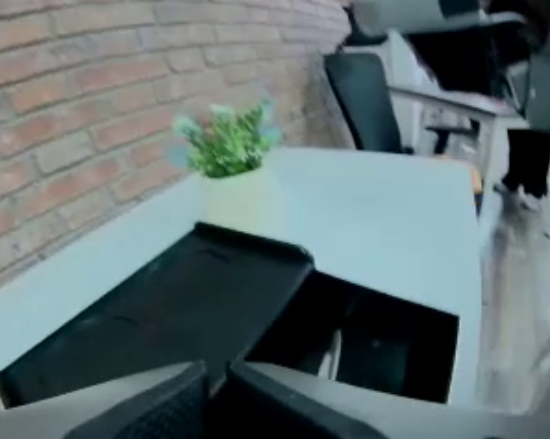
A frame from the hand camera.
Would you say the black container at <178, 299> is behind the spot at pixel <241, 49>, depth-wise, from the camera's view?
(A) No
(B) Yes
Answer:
A
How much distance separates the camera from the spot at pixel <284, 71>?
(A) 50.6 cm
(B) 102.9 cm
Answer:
B
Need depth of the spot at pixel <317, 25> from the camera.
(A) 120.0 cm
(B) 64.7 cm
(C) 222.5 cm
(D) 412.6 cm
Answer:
A
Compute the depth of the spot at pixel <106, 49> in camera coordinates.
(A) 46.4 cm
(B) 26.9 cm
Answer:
A
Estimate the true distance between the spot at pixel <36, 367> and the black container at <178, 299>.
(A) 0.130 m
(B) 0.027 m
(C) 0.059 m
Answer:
A
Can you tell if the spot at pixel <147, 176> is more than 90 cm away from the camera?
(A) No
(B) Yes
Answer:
A
